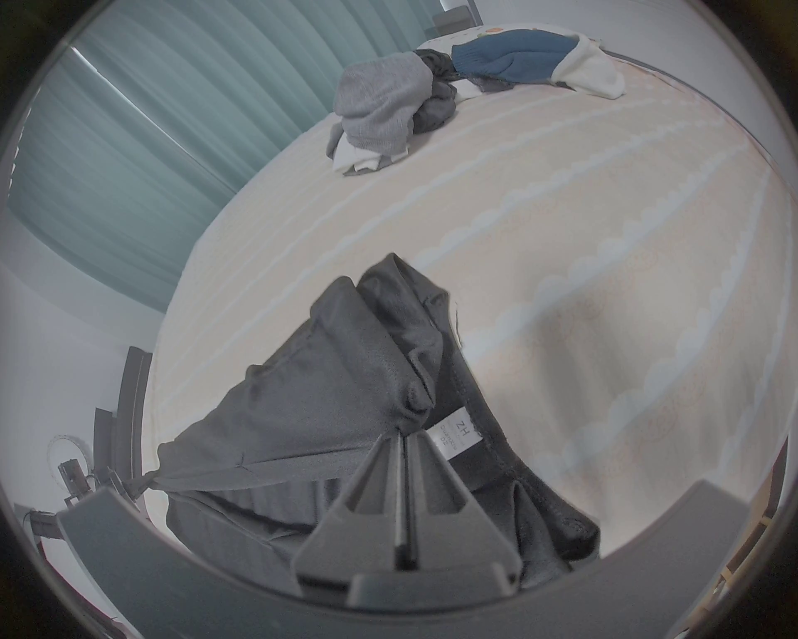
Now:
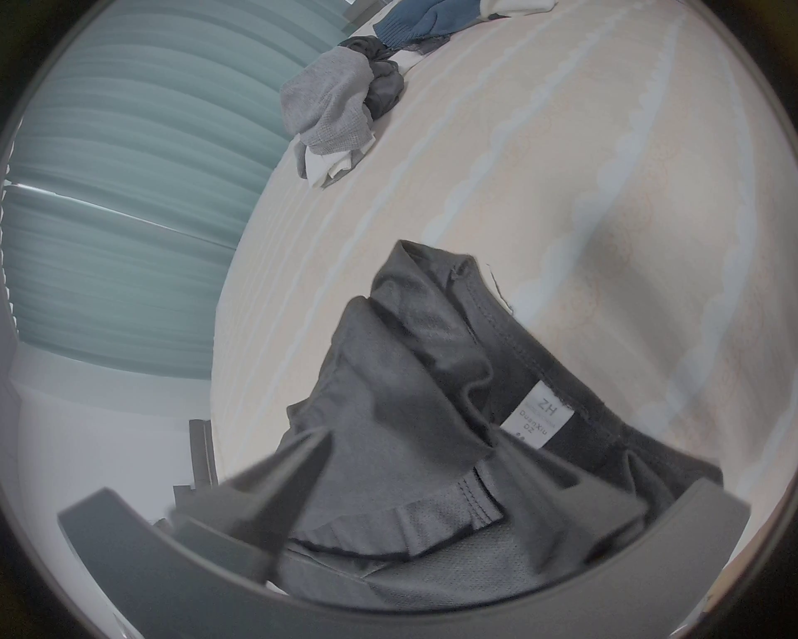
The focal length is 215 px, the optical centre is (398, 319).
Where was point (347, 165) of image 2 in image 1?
[373, 165]
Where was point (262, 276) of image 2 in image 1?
[255, 232]
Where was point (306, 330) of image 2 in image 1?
[282, 300]
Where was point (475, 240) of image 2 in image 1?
[454, 280]
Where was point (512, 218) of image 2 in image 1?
[489, 273]
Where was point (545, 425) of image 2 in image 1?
[456, 442]
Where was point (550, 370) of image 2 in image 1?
[474, 401]
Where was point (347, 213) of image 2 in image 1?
[357, 210]
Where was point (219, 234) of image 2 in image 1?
[225, 172]
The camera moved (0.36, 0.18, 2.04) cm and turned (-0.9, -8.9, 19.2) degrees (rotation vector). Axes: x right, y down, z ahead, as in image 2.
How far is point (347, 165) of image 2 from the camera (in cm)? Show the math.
Match in image 1: (373, 165)
Lens distortion: too large to triangulate
Depth by eye ≈ 22.7 cm
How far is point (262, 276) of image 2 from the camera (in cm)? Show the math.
Match in image 1: (255, 232)
Lens distortion: too large to triangulate
Depth by eye ≈ 39.6 cm
